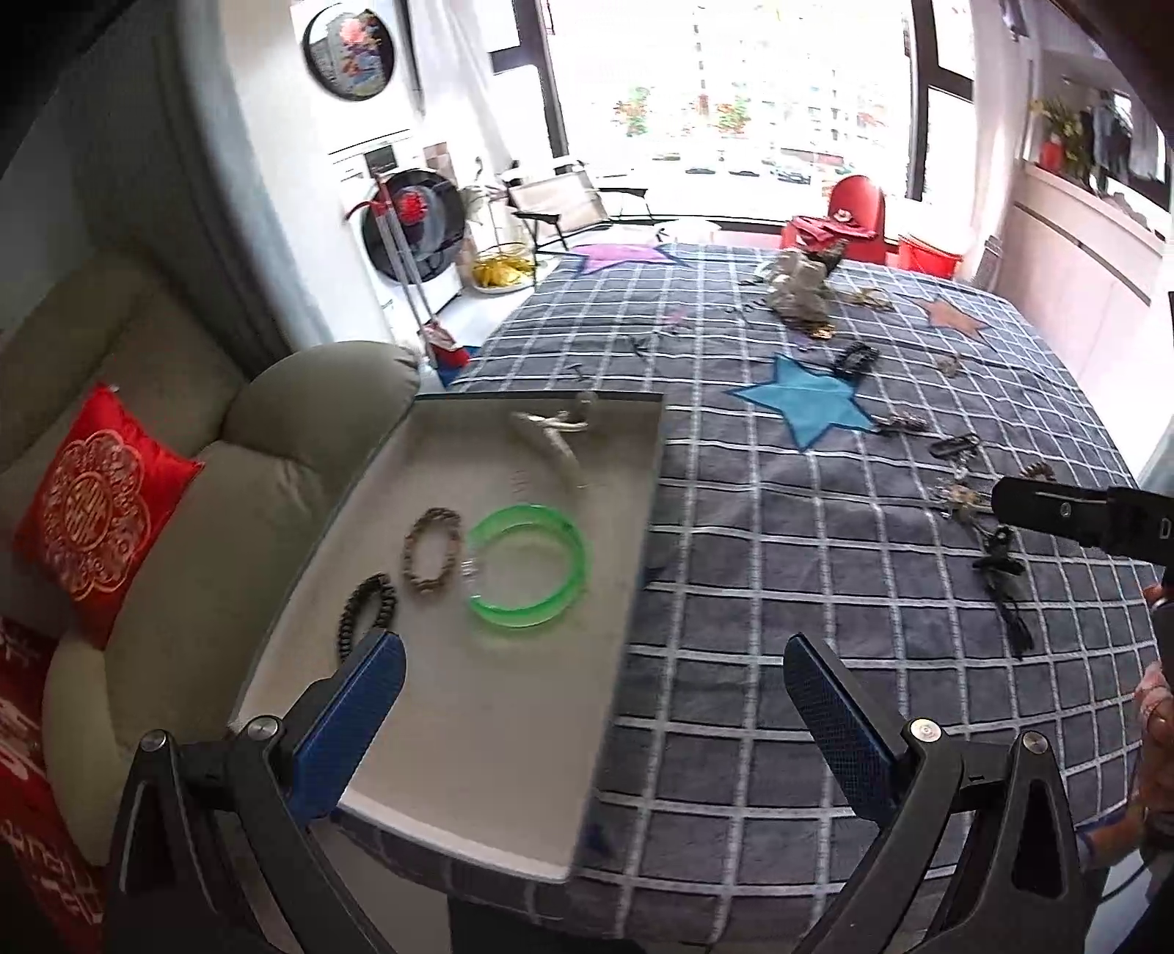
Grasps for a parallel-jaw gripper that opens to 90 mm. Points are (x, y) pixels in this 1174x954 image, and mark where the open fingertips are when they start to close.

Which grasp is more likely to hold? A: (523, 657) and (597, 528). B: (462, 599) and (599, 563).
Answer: B

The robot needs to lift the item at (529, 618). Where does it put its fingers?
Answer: [[454, 597], [596, 536]]

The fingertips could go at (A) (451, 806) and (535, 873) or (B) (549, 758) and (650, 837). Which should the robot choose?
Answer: B

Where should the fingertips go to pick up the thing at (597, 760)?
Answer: [[549, 776], [645, 834]]

